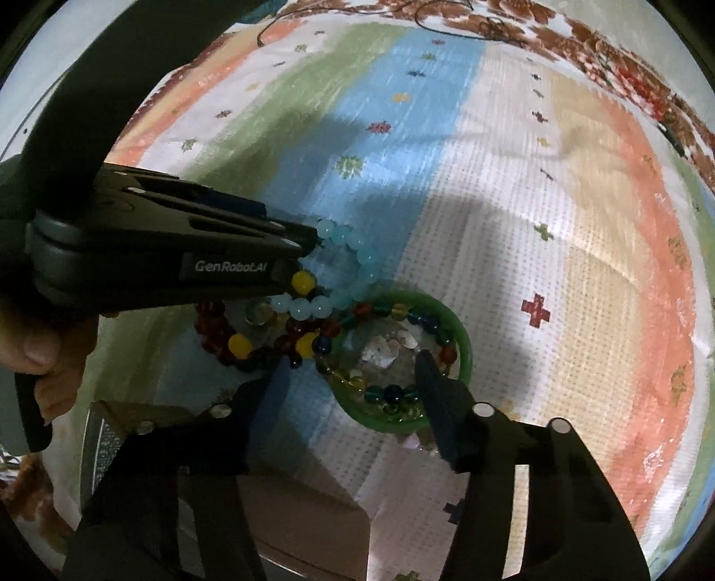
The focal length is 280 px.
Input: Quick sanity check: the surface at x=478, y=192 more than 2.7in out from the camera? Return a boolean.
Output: true
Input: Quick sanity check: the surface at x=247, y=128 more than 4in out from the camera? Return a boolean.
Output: true
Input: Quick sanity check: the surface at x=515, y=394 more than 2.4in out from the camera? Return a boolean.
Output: true
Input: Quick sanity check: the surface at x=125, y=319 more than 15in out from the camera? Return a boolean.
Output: false
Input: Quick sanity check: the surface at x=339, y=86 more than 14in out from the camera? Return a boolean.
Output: false
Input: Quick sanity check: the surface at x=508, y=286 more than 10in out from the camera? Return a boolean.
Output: false
